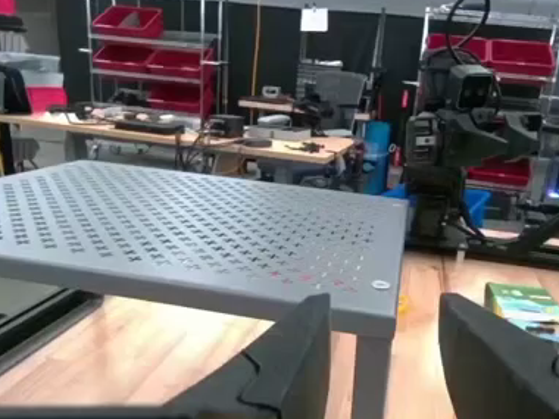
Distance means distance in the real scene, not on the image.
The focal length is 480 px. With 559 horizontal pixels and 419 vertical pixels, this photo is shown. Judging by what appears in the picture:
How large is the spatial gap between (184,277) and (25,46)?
3066mm

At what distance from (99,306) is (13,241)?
275 millimetres

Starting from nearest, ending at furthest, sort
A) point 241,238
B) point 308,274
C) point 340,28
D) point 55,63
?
point 308,274
point 241,238
point 55,63
point 340,28

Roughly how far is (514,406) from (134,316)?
490 millimetres

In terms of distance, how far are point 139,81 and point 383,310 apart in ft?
16.04

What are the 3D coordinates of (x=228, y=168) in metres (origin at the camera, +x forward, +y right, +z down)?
(2.666, -0.265, -0.220)

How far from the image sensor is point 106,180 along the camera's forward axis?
0.42 meters

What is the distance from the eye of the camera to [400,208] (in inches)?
15.42

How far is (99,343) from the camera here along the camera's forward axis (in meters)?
0.46

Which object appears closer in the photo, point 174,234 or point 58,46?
point 174,234

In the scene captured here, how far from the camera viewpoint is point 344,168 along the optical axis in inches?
91.17

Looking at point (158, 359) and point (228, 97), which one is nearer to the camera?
point (158, 359)

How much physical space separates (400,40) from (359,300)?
457.8 centimetres

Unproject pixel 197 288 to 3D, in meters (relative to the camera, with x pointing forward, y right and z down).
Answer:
(0.228, -0.037, 0.037)

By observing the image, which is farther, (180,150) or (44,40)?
(44,40)

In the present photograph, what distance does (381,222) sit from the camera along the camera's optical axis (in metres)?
0.35

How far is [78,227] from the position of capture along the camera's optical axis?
301mm

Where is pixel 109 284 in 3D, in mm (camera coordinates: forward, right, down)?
(240, -81, 37)

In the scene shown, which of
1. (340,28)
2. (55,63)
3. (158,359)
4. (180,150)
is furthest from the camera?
(340,28)

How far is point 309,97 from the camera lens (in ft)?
8.62

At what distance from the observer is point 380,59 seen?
14.568 feet

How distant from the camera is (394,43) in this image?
14.384 feet
